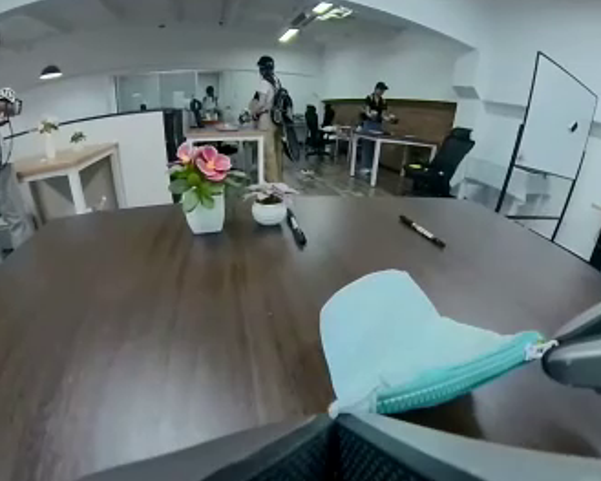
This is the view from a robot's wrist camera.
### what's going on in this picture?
a gripper is holding a light teal zippered pouch over a dark wooden table with potted flowers on it, while people stand around an office in the background.

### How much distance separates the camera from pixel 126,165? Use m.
About 2.2 meters

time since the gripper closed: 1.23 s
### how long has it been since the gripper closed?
1.23 s

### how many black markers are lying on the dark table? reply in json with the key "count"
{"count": 2}

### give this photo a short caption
gripper holding a teal zip pouch

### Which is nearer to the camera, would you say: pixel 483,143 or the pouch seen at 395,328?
The pouch seen at 395,328

